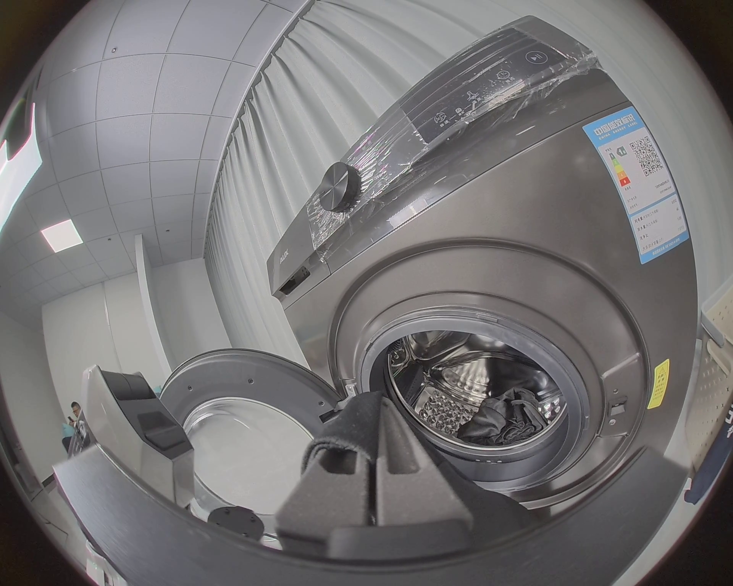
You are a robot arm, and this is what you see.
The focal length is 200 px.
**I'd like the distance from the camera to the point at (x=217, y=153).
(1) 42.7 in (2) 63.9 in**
(2)

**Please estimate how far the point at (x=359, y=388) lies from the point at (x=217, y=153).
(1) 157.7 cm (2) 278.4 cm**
(2)

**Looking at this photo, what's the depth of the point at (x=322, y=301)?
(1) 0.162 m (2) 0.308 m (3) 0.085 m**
(2)

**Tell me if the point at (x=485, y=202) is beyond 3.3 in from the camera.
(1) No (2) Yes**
(2)

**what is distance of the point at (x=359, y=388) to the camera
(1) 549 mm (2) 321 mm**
(2)

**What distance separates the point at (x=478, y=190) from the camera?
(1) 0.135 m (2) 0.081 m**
(1)

